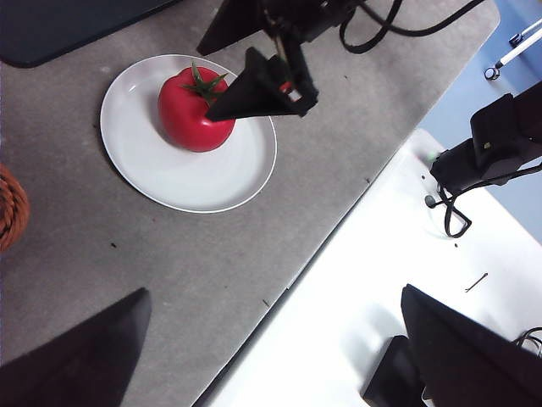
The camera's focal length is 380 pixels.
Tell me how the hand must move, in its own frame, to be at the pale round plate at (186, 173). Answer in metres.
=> left: 0.097 metres, then down: 0.041 metres, then forward: 0.287 metres
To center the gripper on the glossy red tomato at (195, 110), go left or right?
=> left
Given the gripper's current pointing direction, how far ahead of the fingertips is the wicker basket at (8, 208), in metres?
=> 0.153 metres
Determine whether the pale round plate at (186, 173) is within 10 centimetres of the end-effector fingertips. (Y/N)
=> N
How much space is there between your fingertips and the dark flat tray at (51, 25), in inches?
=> 16.4 inches
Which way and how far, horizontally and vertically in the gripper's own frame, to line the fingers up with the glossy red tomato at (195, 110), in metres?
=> left: 0.079 metres, then up: 0.026 metres
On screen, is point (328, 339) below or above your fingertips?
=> below
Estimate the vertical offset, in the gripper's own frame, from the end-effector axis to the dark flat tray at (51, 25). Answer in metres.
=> up: 0.104 metres
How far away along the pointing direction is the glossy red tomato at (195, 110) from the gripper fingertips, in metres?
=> 0.270 metres
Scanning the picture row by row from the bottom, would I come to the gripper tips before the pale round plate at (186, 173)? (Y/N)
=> Y
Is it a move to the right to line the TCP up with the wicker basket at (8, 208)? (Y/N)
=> N
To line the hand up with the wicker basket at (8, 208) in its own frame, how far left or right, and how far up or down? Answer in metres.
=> left: 0.194 metres, then down: 0.029 metres
